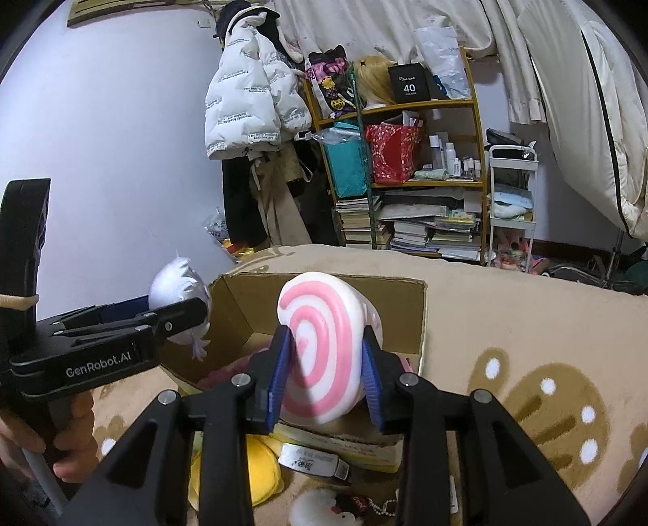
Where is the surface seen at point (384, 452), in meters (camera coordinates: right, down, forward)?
(0.035, 0.104, 0.110)

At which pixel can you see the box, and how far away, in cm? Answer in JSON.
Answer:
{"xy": [401, 320], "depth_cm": 23.7}

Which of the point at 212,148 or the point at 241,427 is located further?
the point at 212,148

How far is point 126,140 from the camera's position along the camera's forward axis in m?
0.809

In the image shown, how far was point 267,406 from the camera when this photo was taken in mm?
65

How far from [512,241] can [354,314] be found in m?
1.195

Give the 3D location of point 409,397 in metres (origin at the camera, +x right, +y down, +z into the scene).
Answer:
(0.027, 0.040, 0.066)

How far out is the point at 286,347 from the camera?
0.100m

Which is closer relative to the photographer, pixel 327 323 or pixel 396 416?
pixel 396 416

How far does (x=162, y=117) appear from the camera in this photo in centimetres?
92.1

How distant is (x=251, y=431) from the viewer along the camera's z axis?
61 millimetres

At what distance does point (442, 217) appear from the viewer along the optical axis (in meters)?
0.954

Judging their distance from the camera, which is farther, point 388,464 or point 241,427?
point 388,464

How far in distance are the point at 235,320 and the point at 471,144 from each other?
1.139m

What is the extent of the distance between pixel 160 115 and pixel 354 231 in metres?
1.188

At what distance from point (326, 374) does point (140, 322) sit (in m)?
0.101

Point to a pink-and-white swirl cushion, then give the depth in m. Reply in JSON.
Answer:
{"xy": [324, 348], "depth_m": 0.107}

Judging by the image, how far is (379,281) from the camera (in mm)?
223

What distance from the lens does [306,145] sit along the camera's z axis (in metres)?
1.174
